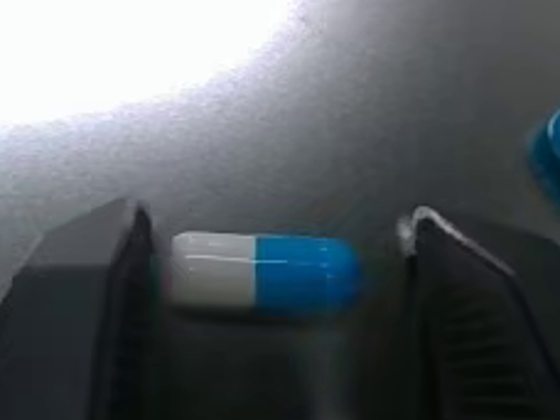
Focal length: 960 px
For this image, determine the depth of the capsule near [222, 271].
9.9 centimeters
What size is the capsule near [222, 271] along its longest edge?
2.0 centimeters
